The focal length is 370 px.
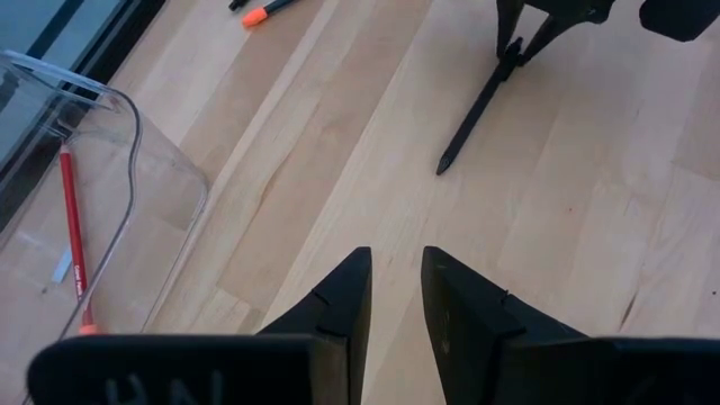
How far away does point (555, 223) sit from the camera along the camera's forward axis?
0.28 metres

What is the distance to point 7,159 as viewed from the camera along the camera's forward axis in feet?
1.03

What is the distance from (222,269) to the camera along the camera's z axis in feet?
0.95

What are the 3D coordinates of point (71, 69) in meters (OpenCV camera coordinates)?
(-0.265, -0.124, 0.328)

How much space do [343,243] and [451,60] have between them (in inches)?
7.40

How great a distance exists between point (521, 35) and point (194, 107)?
30.2cm

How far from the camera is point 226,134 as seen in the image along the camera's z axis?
1.044ft

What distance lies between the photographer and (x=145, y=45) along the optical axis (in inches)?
13.64

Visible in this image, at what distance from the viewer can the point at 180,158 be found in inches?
12.37

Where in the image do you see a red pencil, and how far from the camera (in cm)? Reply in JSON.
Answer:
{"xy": [71, 214], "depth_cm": 30.2}

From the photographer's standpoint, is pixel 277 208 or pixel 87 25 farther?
pixel 87 25

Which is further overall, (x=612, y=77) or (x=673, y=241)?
(x=612, y=77)

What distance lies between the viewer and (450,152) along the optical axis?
29.8 cm

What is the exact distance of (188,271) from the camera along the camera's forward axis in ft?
0.95

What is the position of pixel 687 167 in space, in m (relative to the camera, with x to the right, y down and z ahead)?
(0.258, -0.031, 0.286)

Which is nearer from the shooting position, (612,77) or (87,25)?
(612,77)

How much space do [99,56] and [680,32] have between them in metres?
0.45

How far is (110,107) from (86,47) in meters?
0.06
